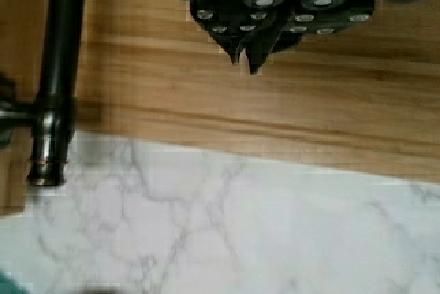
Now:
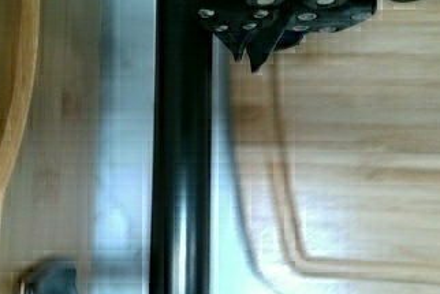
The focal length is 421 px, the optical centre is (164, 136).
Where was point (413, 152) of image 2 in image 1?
[113, 34]
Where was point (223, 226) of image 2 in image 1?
hidden
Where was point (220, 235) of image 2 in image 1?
hidden
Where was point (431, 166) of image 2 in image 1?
[121, 43]
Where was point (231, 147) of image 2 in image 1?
hidden
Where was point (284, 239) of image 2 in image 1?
hidden
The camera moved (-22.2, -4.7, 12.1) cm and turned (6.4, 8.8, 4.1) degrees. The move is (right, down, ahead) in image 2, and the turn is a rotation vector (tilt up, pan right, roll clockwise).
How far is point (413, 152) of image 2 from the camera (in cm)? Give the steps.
Same point in image 1: (113, 34)
Lens distortion: small
With the camera's turn undone = (113, 34) rotated by (-6.4, -8.8, -4.1) degrees = (42, 87)
Parallax in x = 42 - 413 = -371 px
Pixels from centre = 42 - 164 = -122 px
Depth = (focal length * move right - pixels from centre * move ahead) / parallax = (421 * (-22.2) - (-122) * 12.1) / (-371) = (-9346.2 - (-1476.2)) / (-371) = -7870 / (-371) = 21.2 cm
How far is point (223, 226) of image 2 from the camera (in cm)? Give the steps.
Same point in image 1: hidden, so can't triangulate
Depth ~ 22.6 cm
